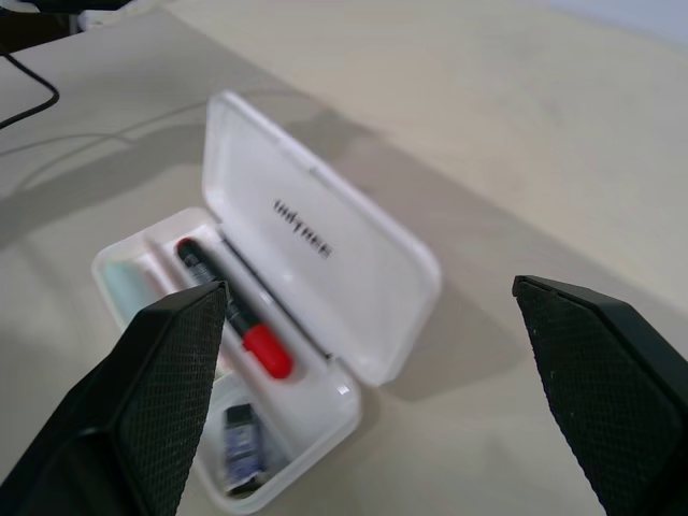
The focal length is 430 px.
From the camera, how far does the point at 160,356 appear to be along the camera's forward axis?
2.61 inches

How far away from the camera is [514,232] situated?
308mm

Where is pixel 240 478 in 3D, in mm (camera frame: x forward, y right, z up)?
(193, -45, -102)

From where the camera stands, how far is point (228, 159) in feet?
0.898

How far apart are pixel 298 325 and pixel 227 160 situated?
4.55 inches

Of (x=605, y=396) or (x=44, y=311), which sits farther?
(x=44, y=311)

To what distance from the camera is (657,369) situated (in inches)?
2.38

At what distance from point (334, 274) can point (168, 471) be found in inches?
6.22

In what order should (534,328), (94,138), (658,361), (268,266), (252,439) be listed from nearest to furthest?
1. (658,361)
2. (534,328)
3. (252,439)
4. (268,266)
5. (94,138)

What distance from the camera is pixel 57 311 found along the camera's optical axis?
27.2 centimetres

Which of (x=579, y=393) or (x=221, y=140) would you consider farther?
(x=221, y=140)

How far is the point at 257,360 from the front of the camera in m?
0.236

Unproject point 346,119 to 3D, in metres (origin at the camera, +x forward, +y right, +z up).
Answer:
(0.409, 0.007, 0.132)

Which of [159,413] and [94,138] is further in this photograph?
[94,138]

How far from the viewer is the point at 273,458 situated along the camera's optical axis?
21.1 cm

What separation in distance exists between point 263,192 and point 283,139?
0.040m

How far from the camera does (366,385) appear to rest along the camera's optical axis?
0.236 metres

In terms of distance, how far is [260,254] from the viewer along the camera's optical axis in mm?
271

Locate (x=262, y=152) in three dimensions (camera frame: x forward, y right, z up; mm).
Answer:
(242, -43, 60)

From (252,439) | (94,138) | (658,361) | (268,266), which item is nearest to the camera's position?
(658,361)

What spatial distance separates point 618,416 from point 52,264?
0.339 m

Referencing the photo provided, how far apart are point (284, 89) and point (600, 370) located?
440mm

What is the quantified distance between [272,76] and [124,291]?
30.3cm
